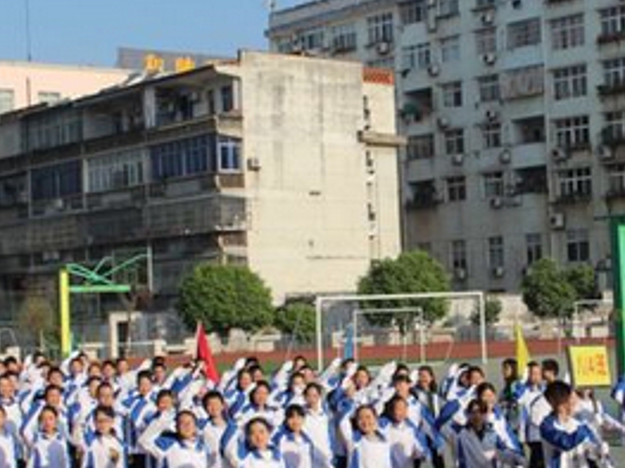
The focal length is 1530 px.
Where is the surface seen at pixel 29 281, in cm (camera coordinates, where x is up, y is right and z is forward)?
(-215, -1282, 7110)

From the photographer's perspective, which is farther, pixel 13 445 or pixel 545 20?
pixel 545 20

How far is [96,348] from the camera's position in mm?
48292

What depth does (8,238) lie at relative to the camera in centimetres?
7211

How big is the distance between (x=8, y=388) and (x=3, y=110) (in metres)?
63.3

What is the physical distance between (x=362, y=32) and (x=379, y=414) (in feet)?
205

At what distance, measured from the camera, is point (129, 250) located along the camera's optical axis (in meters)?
63.3

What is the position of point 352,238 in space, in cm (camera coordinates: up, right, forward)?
(-20, 169, 6407)

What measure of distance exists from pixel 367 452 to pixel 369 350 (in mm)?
33555

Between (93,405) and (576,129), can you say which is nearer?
(93,405)

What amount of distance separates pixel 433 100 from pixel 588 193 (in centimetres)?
1000

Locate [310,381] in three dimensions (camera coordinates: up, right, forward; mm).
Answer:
(-1503, -20, 15706)

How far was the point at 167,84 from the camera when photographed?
6270 centimetres

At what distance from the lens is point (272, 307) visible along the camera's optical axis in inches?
2110

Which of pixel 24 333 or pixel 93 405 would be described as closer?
pixel 93 405

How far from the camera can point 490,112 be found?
69.4 meters

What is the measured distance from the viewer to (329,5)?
3052 inches

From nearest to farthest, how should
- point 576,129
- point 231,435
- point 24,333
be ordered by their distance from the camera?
1. point 231,435
2. point 24,333
3. point 576,129

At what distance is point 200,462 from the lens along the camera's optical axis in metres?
12.5

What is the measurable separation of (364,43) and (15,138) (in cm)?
1731

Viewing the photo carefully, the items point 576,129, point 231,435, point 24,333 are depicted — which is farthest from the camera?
point 576,129

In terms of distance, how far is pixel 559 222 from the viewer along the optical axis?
6669 cm

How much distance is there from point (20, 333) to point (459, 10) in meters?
27.1
